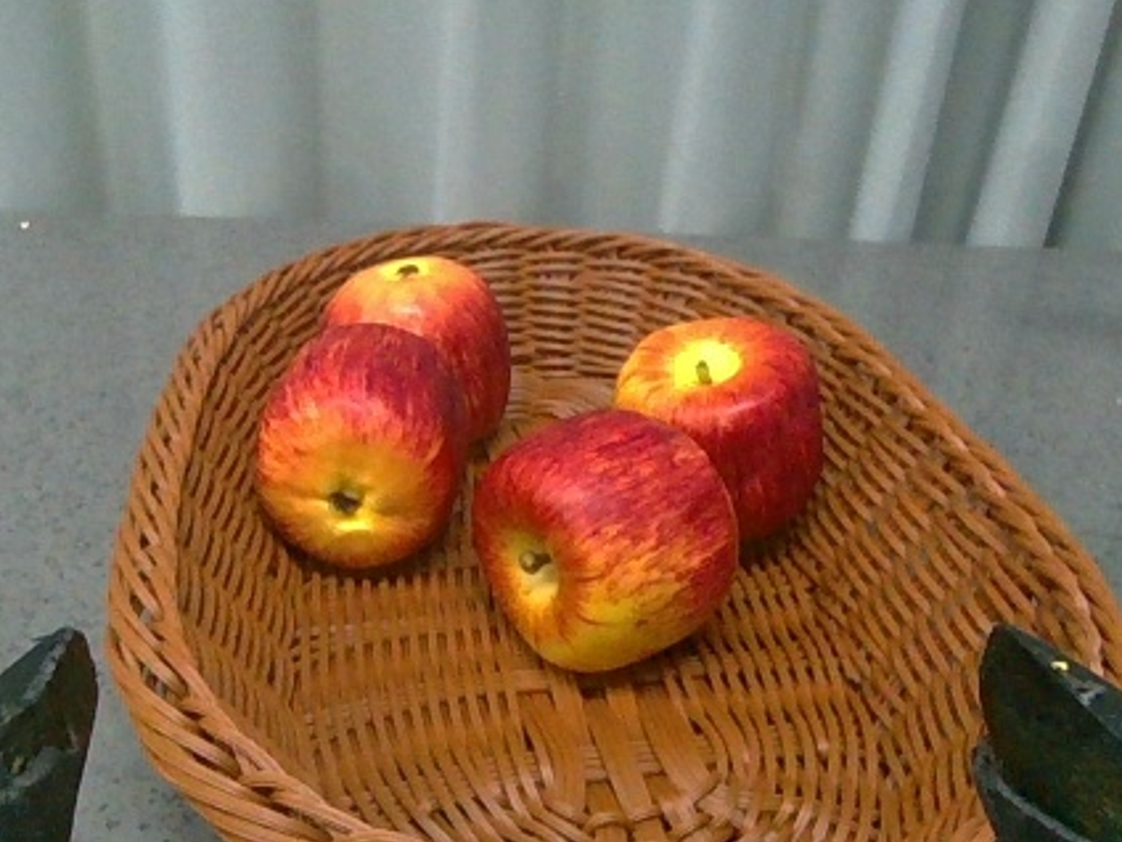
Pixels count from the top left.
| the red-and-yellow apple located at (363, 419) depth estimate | 30 centimetres |
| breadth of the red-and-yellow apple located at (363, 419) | 6 centimetres |
